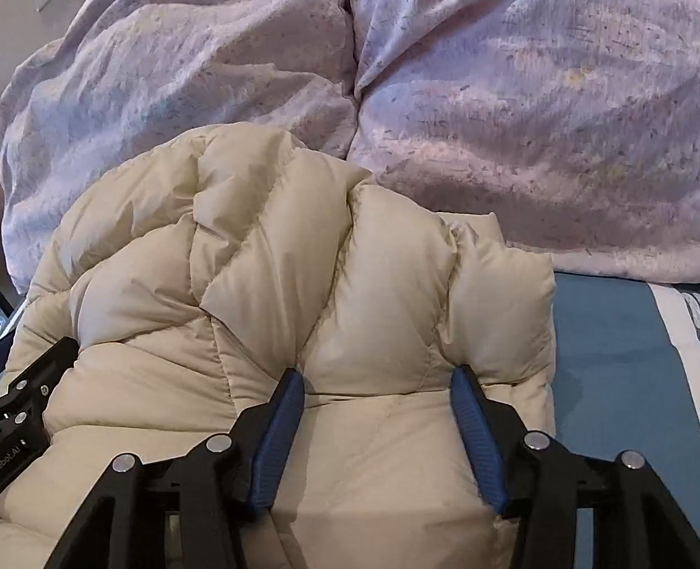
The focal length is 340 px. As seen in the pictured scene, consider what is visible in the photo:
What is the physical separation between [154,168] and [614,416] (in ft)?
0.811

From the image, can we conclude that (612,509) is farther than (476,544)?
No

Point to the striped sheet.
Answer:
(685, 402)

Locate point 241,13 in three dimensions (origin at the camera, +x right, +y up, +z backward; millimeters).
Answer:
(-86, 199, -186)

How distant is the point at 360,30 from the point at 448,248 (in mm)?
207

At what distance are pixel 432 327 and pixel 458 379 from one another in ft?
0.064

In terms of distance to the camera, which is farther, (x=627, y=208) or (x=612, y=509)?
(x=627, y=208)

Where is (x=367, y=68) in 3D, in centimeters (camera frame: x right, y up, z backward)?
(1.0, 16.1, -22.0)

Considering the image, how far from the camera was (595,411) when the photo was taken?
0.132m

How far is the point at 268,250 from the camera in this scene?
110 mm

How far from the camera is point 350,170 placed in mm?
128

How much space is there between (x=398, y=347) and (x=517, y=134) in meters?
0.153

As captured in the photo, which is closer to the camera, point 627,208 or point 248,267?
point 248,267

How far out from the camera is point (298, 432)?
0.342ft

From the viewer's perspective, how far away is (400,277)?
0.104 m

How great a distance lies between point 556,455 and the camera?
0.063m

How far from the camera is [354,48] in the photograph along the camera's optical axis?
22.5 centimetres

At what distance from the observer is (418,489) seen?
3.19 inches
